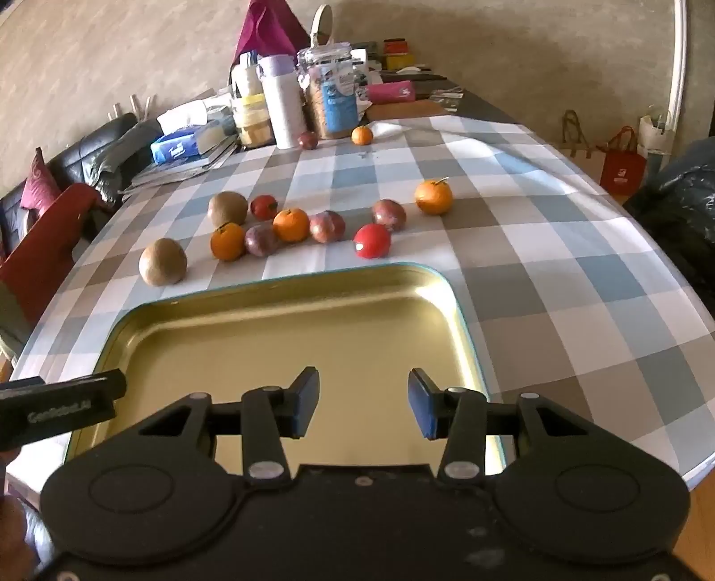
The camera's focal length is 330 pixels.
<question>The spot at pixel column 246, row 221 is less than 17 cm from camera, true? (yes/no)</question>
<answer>no</answer>
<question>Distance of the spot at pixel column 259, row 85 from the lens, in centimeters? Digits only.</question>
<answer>63.1</answer>
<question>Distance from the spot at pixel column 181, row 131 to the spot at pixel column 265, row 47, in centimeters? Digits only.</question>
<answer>43.5</answer>
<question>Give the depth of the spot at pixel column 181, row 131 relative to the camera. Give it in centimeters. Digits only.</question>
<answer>61.9</answer>
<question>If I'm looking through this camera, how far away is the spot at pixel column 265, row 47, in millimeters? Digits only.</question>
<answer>789</answer>
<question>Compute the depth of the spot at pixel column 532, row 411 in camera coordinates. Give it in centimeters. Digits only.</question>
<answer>7.3</answer>
